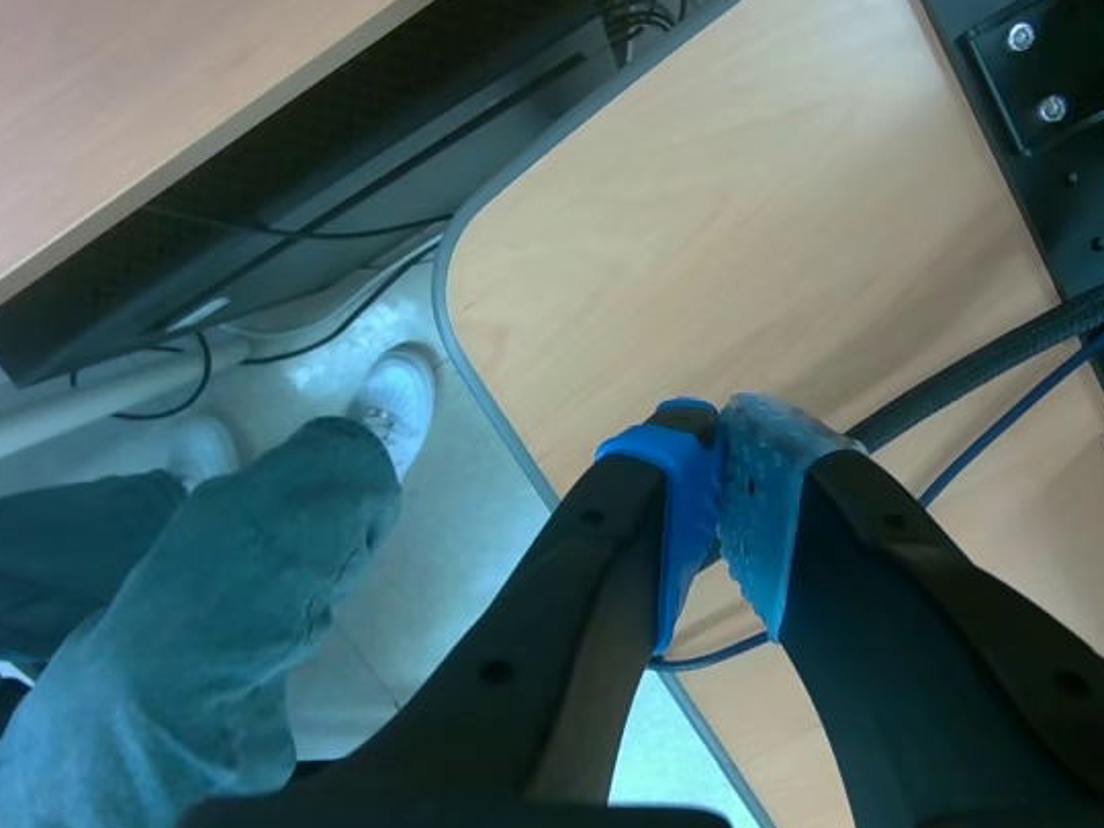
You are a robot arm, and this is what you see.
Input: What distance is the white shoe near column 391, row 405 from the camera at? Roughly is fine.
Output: roughly 108 cm
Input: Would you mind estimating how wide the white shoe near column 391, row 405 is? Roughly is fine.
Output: roughly 10 cm
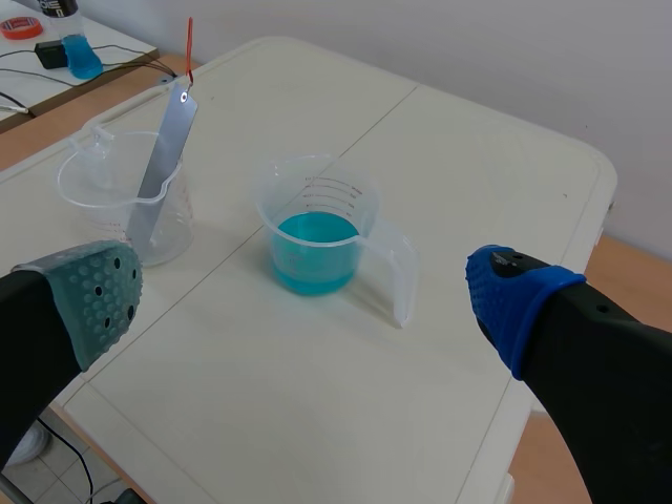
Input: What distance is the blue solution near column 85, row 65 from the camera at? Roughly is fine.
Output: roughly 92 cm
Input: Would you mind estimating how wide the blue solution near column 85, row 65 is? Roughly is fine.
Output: roughly 6 cm
